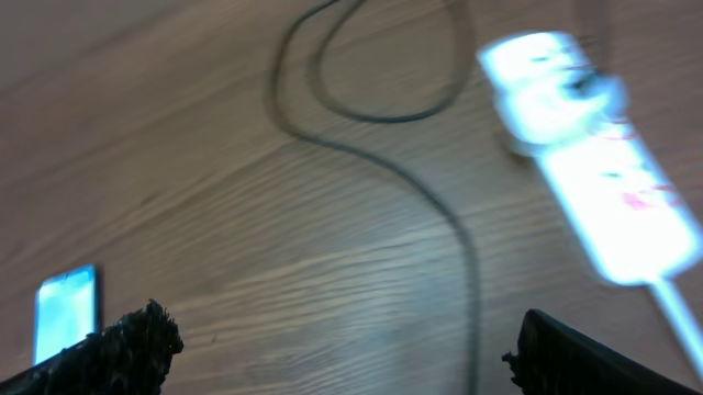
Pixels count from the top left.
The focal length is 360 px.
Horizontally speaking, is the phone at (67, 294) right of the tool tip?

Nope.

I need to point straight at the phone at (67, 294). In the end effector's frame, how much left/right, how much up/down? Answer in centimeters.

Left by 29.0 centimeters, down by 17.2 centimeters.

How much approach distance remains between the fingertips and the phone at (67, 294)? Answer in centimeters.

21.4 centimeters.

